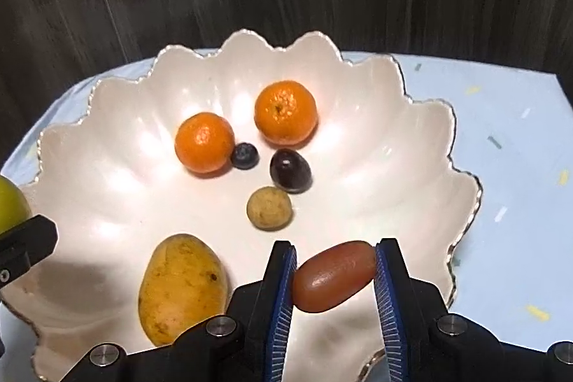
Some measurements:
When adding a border on one side to centre the mango, which side is left without a border, right or left?
Answer: Right.
If this were one lens of a stereo pair, which would show the larger disparity between left and right images: the blueberry or the small reddish-brown oval fruit near (x=332, y=275)?
Answer: The small reddish-brown oval fruit.
Always grabbing the rightmost remaining item in view, which of the small reddish-brown oval fruit near (x=332, y=275) or the blueberry gets picked second?
Answer: The blueberry.
Dragging both straight at the camera, does the mango reach it after the blueberry?
Answer: No.
To crop away whatever lies beyond the blueberry, on the side opposite the small reddish-brown oval fruit near (x=332, y=275), which edge of the image would you trim, right or left?
Answer: Left.
Turning the image 90 degrees clockwise, in which half would the mango land, bottom or top?
Answer: Top.
